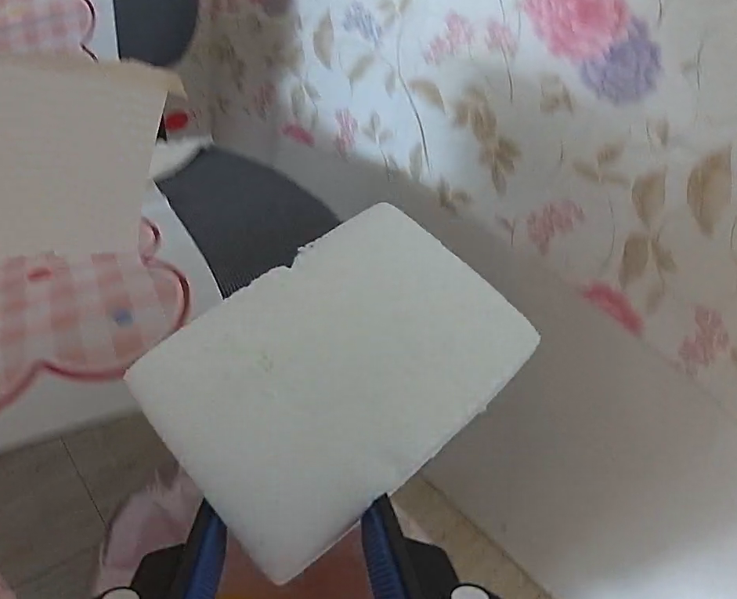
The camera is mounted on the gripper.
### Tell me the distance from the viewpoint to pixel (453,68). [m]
0.488m

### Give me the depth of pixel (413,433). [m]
0.112m

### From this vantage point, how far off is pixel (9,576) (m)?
0.446m

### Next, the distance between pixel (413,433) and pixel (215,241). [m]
0.222m

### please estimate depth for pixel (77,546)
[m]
0.519m

